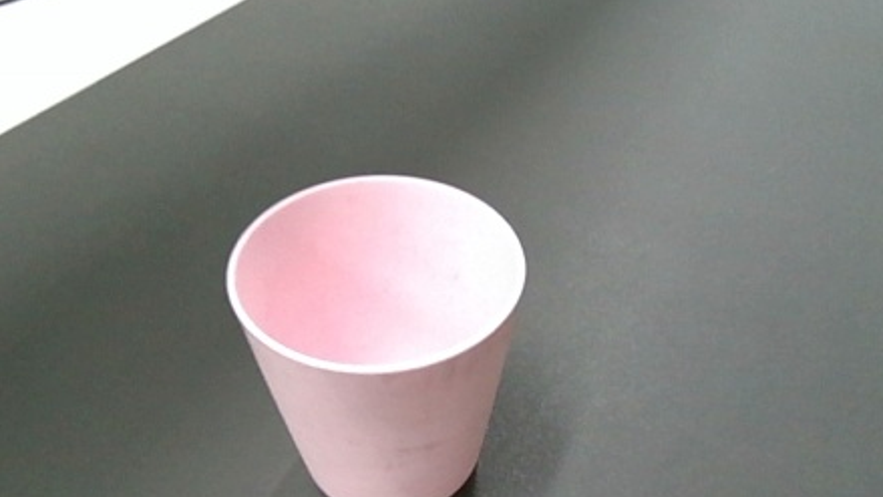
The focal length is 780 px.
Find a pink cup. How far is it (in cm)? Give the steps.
Location: (375, 284)
Opposite edges: (334, 181), (466, 477)
Span in the image = √((466 − 334)² + (477 − 181)²) = 324 px
Actual span ≈ 9.6 cm
Distance from the camera = focal length × actual span / span in the image = 780 × 9.6 / 324 = 23.1 cm
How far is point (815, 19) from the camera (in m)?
0.530
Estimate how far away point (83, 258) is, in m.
0.315
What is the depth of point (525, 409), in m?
0.278
